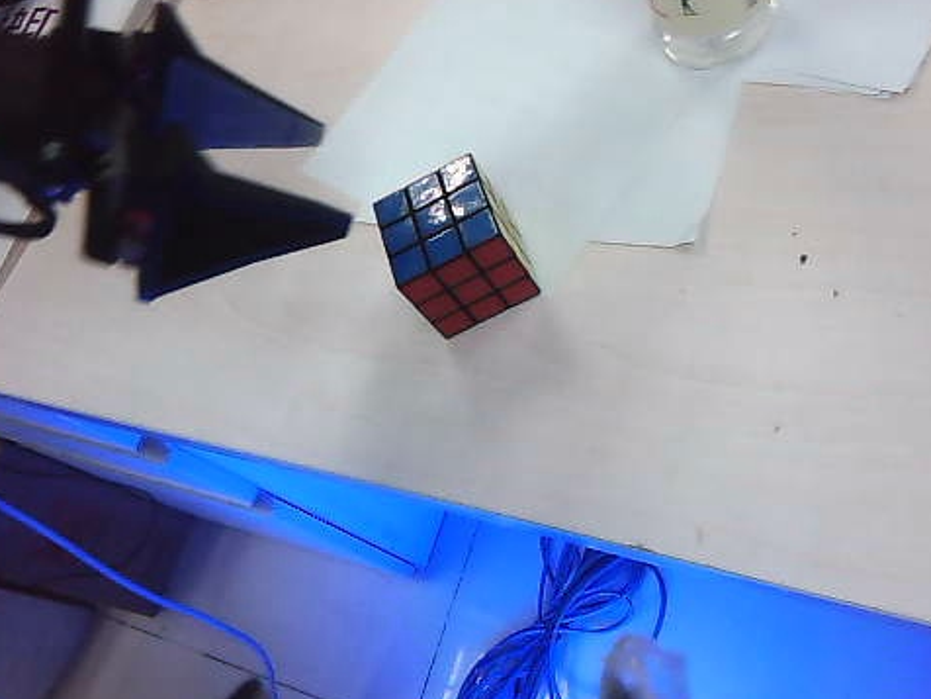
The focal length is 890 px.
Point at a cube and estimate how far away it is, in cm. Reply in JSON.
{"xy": [456, 255], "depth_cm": 41.7}
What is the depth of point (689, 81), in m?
0.488
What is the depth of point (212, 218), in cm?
33.3
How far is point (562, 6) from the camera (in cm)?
54.8
